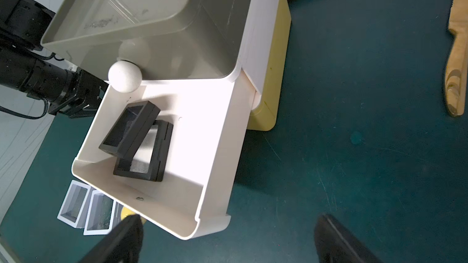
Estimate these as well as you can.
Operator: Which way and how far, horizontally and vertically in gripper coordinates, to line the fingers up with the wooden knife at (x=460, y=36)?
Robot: Right 10.8 inches, then up 2.1 inches.
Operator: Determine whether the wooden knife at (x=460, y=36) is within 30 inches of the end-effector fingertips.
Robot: Yep.
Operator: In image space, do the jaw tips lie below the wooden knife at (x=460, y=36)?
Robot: Yep.
